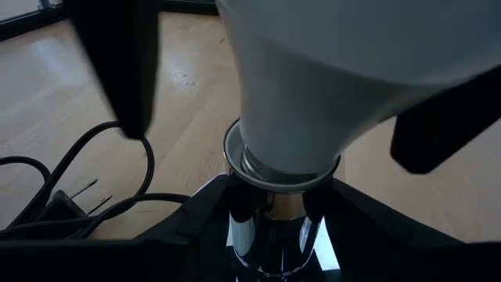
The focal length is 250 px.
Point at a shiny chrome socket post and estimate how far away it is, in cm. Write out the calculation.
Position in the image: (274, 220)
Edge pixels: (232, 193), (321, 218)
Apparent size = sqrt((321 - 232)^2 + (218 - 193)^2) = 92 px
Real size ≈ 3.8 cm
Depth = focal length * real size / apparent size = 250 * 3.8 / 92 = 10.3 cm
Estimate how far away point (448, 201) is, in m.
0.166
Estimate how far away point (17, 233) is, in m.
0.128
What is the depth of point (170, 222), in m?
0.065
